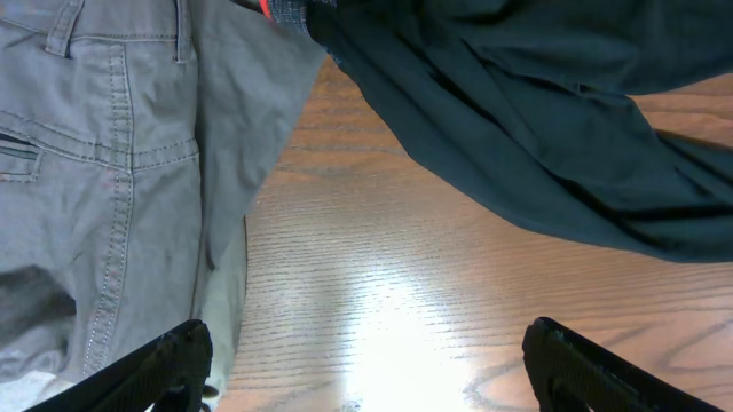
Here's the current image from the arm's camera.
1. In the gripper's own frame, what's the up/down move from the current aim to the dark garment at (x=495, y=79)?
Up by 3.5 cm.
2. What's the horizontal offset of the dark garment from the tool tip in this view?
Right by 9.7 cm.
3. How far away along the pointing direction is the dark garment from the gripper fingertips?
22.6 cm.
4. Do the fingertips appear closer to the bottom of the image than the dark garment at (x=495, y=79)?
Yes.
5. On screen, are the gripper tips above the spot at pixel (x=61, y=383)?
Yes.
